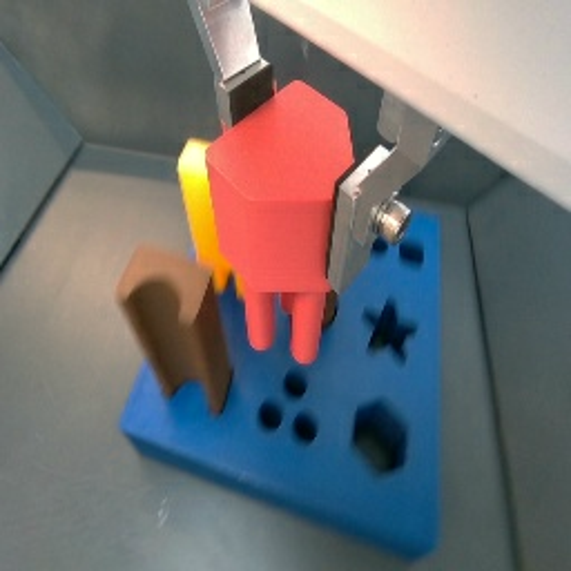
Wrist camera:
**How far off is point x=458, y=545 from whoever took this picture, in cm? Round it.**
27

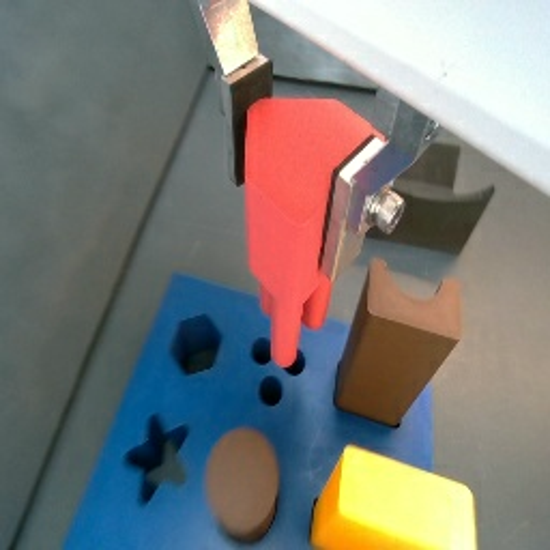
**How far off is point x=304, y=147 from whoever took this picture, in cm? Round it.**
14

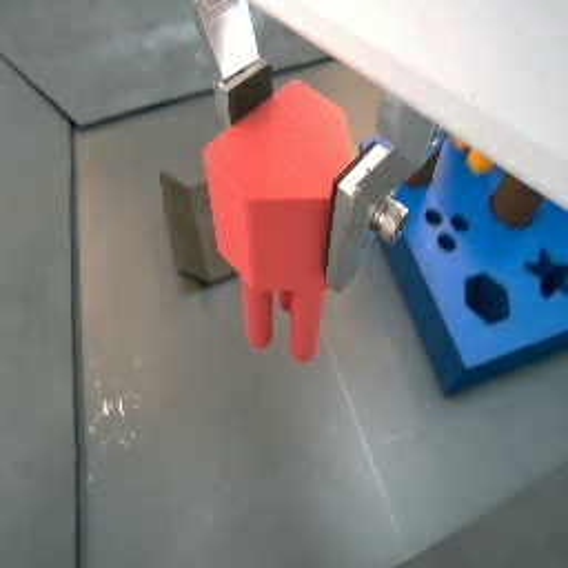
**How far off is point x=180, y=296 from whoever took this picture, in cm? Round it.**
39

